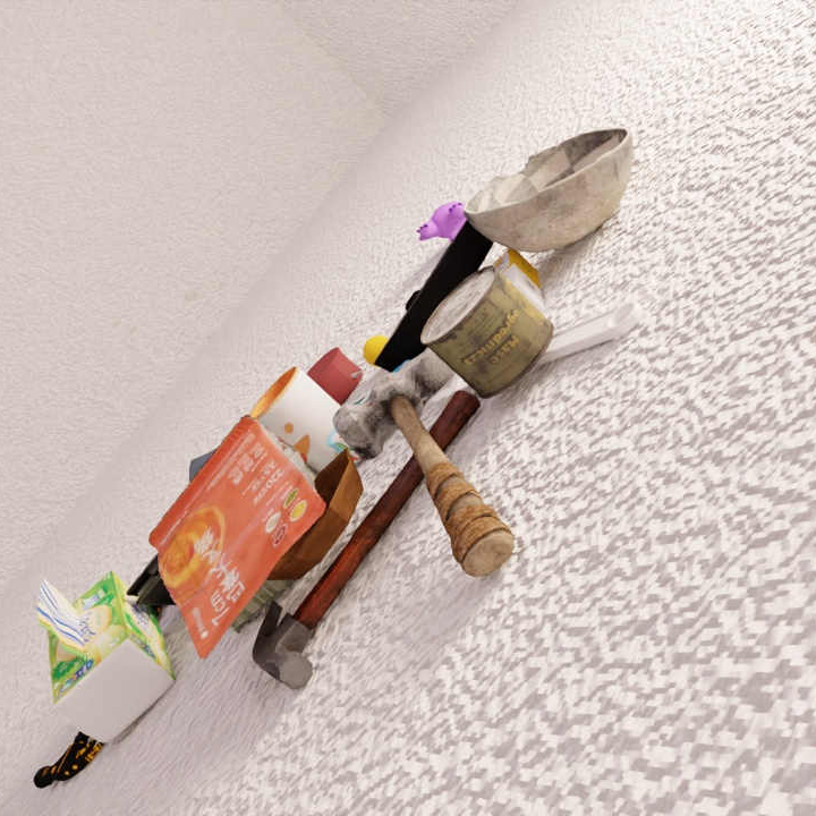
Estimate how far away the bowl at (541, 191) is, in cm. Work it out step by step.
Edge pixels: (476, 229), (631, 135)
True span ≈ 18.2 cm
Span in the image = √((631 - 476)² + (229 - 135)²) = 181 px
Focal length ≈ 1040 px
Distance = focal length × true span / span in the image = 1040 × 18.2 / 181 = 104.6 cm
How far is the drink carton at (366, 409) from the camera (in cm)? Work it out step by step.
Edge pixels: (404, 370), (355, 457)
True span ≈ 10.5 cm
Span in the image = √((404 - 355)² + (457 - 370)²) = 100 px
Distance = focal length × true span / span in the image = 1040 × 10.5 / 100 = 109.2 cm
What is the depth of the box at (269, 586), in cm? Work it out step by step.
Edge pixels: (309, 468), (239, 632)
True span ≈ 18.6 cm
Span in the image = √((309 - 239)² + (632 - 468)²) = 178 px
Distance = focal length × true span / span in the image = 1040 × 18.6 / 178 = 108.7 cm
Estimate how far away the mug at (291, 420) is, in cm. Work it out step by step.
Edge pixels: (269, 387), (343, 451)
True span ≈ 11.1 cm
Span in the image = √((343 - 269)² + (451 - 387)²) = 98 px
Distance = focal length × true span / span in the image = 1040 × 11.1 / 98 = 117.8 cm
